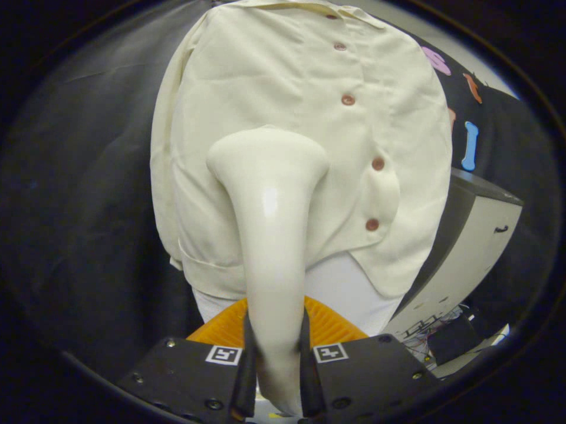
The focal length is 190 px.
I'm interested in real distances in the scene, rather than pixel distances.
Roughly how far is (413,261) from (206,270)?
27.6 centimetres

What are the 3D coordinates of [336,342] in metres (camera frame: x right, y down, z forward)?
(0.028, 0.075, 0.074)

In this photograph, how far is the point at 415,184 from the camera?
187mm

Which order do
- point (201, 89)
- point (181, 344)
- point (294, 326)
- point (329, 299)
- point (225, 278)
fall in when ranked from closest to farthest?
point (181, 344) < point (294, 326) < point (201, 89) < point (225, 278) < point (329, 299)

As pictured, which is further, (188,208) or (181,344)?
(188,208)

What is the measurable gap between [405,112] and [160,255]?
0.473 meters

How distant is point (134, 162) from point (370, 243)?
39.5cm

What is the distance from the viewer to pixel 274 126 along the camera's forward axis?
0.557 feet

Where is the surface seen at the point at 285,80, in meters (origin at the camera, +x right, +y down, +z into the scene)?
(0.003, -0.151, 0.149)

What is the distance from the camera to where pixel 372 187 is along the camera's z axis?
0.184m

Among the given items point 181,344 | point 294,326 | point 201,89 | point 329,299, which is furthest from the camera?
point 329,299

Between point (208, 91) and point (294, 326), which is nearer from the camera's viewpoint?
point (294, 326)

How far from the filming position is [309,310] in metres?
0.112

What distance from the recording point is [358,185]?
7.28 inches

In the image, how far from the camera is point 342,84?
150 mm

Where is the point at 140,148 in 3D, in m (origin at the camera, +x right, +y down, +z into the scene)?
(-0.254, -0.134, 0.258)

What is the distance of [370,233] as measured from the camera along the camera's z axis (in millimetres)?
200

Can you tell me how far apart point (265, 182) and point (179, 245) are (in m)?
0.166

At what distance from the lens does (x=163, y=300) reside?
0.314 metres

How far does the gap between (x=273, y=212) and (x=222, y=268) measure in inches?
5.24

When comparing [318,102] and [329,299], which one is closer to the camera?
[318,102]

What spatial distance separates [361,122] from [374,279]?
8.71 inches

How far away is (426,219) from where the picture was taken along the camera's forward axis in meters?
0.196
